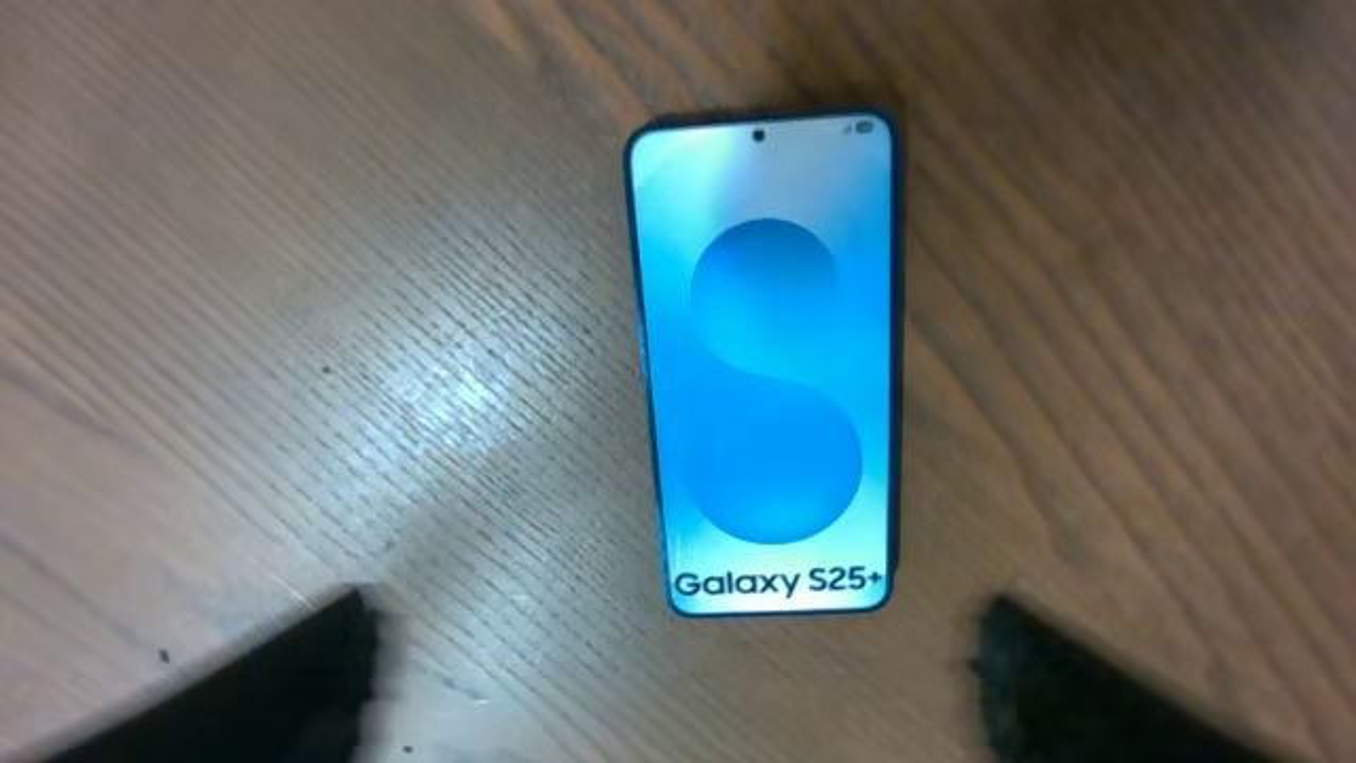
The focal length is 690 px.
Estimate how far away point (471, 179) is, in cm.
20.0
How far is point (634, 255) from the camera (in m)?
0.20
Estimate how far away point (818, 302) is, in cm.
19.8
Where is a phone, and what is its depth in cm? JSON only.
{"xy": [765, 191], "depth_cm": 19.0}
